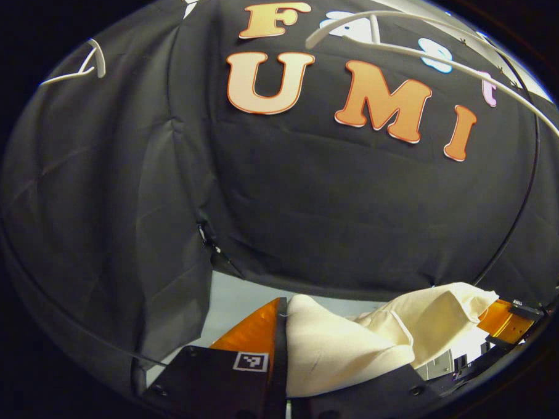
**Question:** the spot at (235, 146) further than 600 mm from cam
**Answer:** Yes

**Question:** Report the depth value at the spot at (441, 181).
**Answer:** ~70.3 cm

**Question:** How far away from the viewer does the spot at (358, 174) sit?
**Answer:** ~75.6 cm

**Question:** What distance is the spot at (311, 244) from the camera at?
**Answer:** ~99.9 cm

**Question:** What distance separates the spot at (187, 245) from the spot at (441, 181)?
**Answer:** ~134.4 cm

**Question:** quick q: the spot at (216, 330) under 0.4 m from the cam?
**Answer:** No

